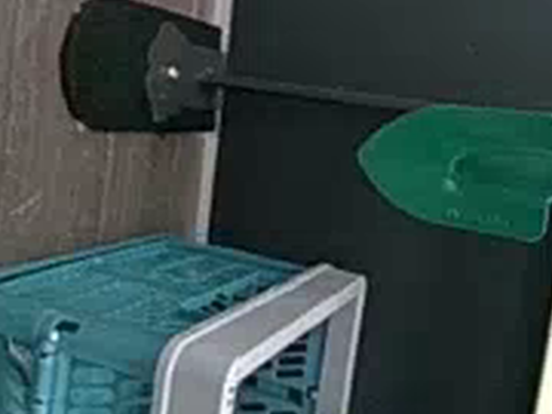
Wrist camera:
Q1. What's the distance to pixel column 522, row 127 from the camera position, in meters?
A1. ~0.31 meters

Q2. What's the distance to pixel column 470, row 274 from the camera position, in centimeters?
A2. ~45 centimeters

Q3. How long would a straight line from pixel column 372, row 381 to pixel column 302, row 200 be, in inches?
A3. ~6 inches

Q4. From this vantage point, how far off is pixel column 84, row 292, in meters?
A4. ~0.35 meters

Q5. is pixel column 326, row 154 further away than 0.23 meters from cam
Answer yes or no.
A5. yes

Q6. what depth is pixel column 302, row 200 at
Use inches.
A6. ~20 inches

